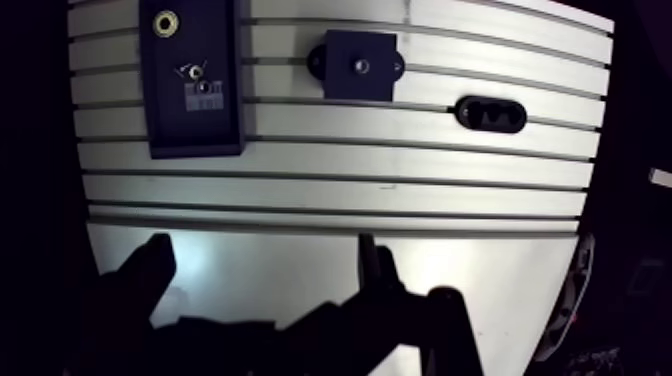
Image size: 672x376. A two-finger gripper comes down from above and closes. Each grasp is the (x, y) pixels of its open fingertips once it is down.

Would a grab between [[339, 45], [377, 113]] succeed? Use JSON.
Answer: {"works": false, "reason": "finger_hits_object"}

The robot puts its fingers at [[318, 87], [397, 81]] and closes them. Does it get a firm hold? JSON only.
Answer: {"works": true}

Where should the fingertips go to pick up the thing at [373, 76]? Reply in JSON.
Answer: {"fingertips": [[318, 63], [399, 66]]}

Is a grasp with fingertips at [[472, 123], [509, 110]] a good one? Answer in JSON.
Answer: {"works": false, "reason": "too_narrow"}

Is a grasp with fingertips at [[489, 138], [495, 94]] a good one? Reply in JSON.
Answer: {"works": true}

